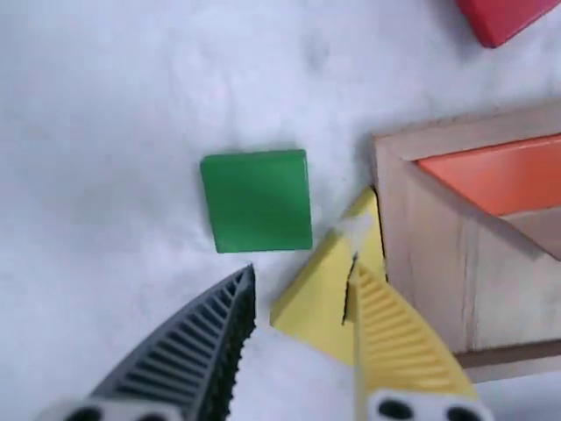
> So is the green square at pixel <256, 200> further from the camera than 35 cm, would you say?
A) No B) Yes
A
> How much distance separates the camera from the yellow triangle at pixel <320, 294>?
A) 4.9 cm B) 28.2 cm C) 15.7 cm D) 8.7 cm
C
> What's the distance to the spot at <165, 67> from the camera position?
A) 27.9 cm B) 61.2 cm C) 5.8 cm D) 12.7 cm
D
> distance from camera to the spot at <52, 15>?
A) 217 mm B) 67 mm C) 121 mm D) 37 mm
C
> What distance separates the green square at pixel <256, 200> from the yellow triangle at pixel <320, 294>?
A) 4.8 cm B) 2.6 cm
A
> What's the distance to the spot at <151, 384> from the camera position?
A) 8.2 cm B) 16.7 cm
A
